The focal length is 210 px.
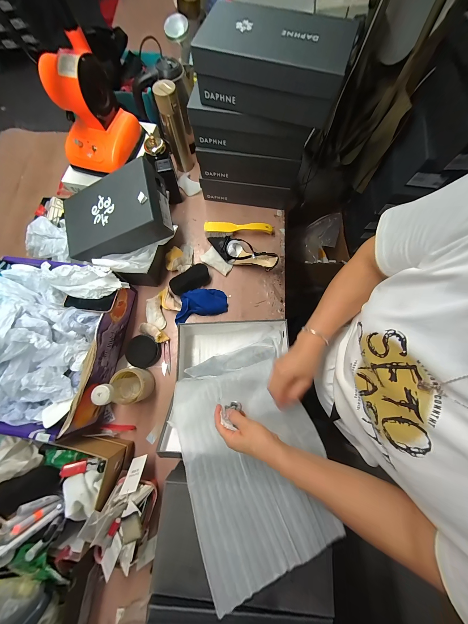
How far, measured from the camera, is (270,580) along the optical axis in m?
0.276

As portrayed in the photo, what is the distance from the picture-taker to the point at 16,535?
409 mm

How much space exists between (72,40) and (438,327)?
0.921 metres

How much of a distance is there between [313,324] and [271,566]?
36.0 centimetres

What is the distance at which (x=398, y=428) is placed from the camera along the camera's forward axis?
0.761ft

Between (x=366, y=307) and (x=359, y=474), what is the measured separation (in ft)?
0.867

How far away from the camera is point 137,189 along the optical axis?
52.1 cm

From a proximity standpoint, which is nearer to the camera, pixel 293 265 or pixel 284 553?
pixel 284 553

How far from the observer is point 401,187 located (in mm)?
680

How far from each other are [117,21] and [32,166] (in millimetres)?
1211

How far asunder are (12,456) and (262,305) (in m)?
0.711

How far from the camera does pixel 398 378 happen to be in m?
0.231

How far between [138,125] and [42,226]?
1.422 ft

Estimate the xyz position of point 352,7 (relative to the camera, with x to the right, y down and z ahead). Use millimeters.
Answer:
(310, -797, 546)

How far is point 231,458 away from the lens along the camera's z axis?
0.408 metres

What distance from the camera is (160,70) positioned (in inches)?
24.01

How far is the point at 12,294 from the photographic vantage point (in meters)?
0.504

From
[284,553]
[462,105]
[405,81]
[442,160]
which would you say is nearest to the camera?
[284,553]

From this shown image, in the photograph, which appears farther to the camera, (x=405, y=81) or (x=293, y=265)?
(x=293, y=265)

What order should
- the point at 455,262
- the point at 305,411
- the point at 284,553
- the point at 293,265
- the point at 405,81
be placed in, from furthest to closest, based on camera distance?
the point at 293,265
the point at 405,81
the point at 305,411
the point at 284,553
the point at 455,262

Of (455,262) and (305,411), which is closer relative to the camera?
(455,262)

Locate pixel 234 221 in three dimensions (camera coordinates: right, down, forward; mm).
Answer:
(1, -330, 759)

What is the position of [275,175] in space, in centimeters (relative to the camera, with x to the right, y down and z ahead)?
(12.3, -40.7, 62.4)
